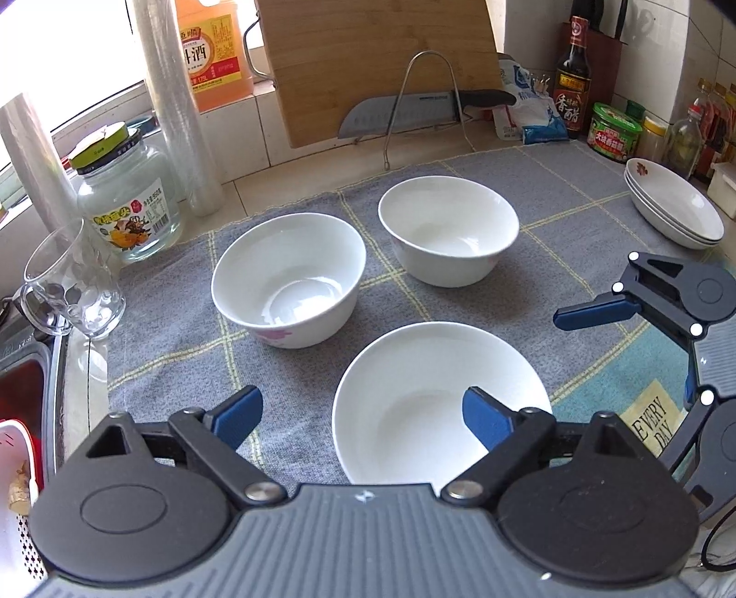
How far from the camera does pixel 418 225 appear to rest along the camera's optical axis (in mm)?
298

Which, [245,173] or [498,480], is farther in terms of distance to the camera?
[245,173]

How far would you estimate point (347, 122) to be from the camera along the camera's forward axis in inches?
13.97

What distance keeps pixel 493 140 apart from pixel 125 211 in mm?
515

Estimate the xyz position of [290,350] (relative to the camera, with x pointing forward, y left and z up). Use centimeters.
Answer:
(24.3, 5.3, -3.0)

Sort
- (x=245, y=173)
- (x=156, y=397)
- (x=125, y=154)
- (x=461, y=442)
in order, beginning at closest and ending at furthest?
(x=461, y=442), (x=156, y=397), (x=125, y=154), (x=245, y=173)

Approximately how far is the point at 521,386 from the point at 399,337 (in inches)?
2.90

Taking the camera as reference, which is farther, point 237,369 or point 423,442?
point 237,369

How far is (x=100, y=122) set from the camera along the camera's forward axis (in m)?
0.342

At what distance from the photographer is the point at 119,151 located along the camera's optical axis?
244mm

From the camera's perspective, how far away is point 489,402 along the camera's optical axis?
117mm

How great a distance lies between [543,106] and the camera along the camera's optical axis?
17.45 inches

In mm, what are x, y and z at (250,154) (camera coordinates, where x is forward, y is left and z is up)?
(412, 154, 209)

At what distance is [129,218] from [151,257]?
58 millimetres

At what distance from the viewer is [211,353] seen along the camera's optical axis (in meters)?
0.245

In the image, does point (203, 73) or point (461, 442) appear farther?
point (203, 73)

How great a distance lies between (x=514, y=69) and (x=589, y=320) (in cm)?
48.6

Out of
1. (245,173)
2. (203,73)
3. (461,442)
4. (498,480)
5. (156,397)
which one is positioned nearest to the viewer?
(498,480)

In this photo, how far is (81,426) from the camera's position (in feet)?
0.668

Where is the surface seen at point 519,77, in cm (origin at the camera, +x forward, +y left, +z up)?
(43.6, -26.2, 39.0)

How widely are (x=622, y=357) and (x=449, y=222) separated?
0.196 m

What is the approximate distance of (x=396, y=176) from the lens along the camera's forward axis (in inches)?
15.42

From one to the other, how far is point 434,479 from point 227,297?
18.0cm
